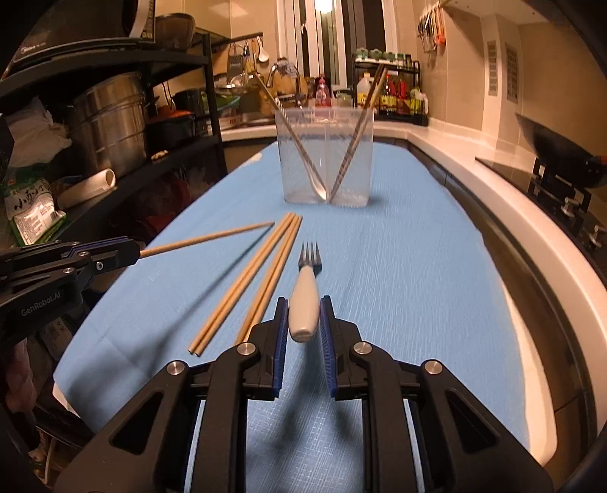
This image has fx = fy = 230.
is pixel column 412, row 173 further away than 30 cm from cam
yes
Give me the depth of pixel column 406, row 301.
20.2 cm.
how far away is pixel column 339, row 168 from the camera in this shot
It's 34.3 cm away.
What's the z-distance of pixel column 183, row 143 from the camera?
76.0 cm from the camera.
